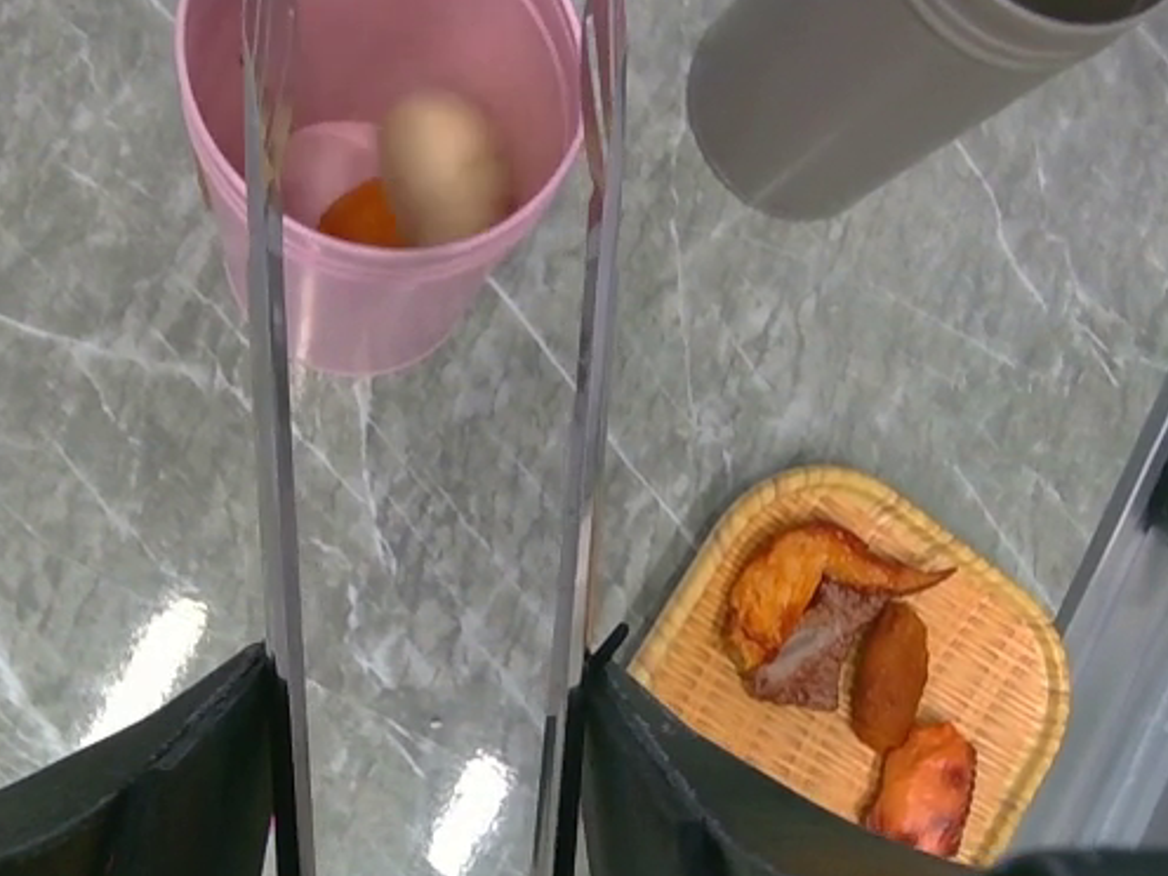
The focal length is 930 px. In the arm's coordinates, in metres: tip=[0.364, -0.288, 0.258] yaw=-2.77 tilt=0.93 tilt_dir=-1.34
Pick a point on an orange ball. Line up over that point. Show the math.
Orange ball: at (359, 217)
Spot straight below the gripper: (351, 619)
Offset right in the picture ≈ -0.001 m
Offset up in the picture ≈ 0.154 m
Picture right, in the arm's axes = (cos(yaw), sin(yaw)) = (cos(-2.77), sin(-2.77)) = (-0.932, -0.363)
Picture up, in the arm's axes = (-sin(yaw), cos(yaw)) = (0.363, -0.932)
Move = offset right × picture right + offset up × picture up = -0.001 × (-0.932, -0.363) + 0.154 × (0.363, -0.932) = (0.057, -0.143) m
Target = tip + move = (0.364, -0.288) + (0.057, -0.143) = (0.421, -0.431) m
Length of the move = √(0.057² + (-0.143)²) = 0.154 m
Lined up to begin with (within 0.02 m)? 0.154 ≥ 0.02, so no
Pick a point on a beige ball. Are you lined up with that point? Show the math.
Beige ball: at (441, 161)
Spot straight below the gripper: (351, 619)
Offset right in the picture ≈ 0.022 m
Offset up in the picture ≈ 0.152 m
Picture right, in the arm's axes = (cos(yaw), sin(yaw)) = (cos(-2.77), sin(-2.77)) = (-0.932, -0.363)
Picture up, in the arm's axes = (-sin(yaw), cos(yaw)) = (0.363, -0.932)
Move = offset right × picture right + offset up × picture up = 0.022 × (-0.932, -0.363) + 0.152 × (0.363, -0.932) = (0.035, -0.150) m
Target = tip + move = (0.364, -0.288) + (0.035, -0.150) = (0.399, -0.438) m
Length of the move = √(0.035² + (-0.150)²) = 0.154 m
Lined up (within 0.02 m)? 0.154 ≥ 0.02, so no
